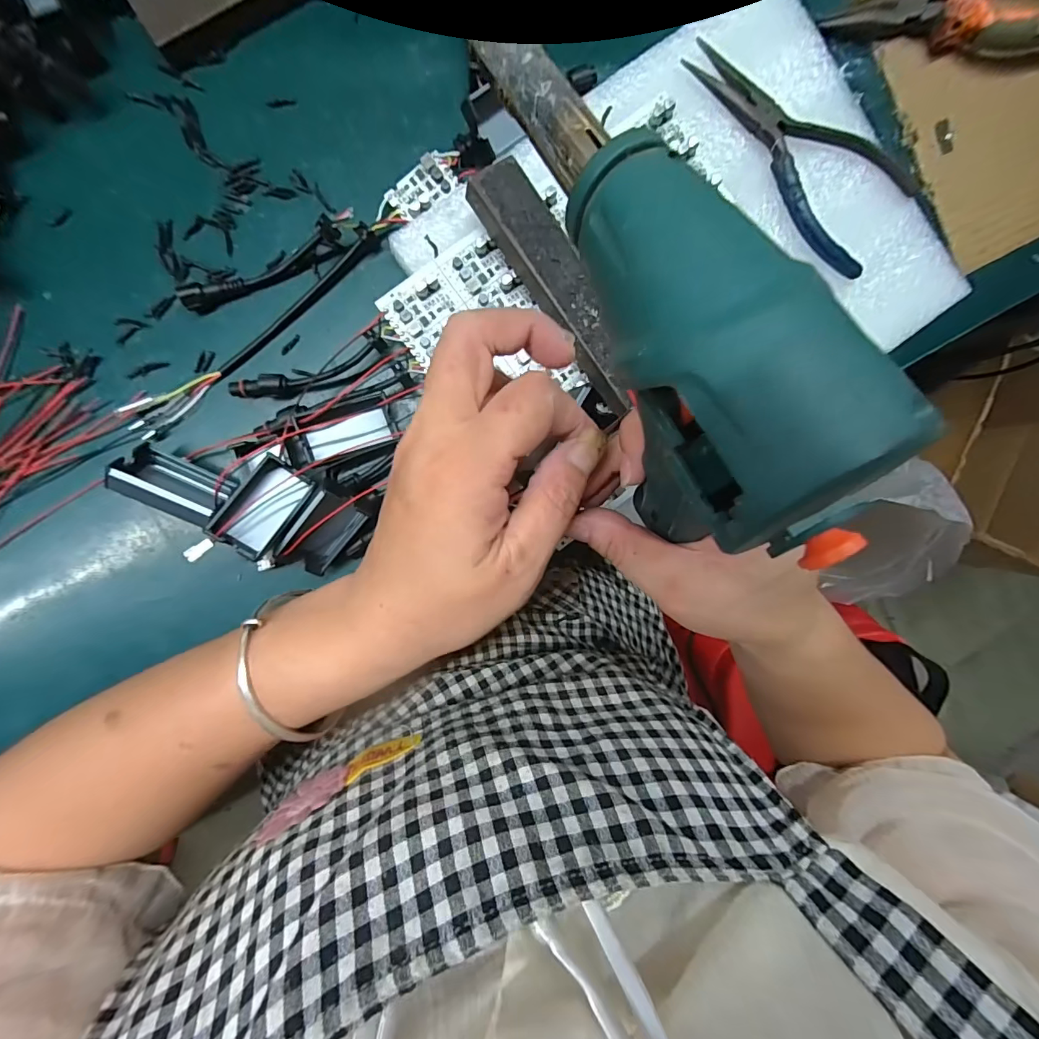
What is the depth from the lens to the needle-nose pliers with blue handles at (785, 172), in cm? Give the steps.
Edges: (698, 38), (859, 277)
Physical span parallel to the image plane ≈ 16.4 cm
Span in pixels = √((859 − 698)² + (277 − 38)²) = 288 px
Focal length ≈ 440 px
Distance = focal length × physical span / span in pixels = 440 × 16.4 / 288 = 25.1 cm
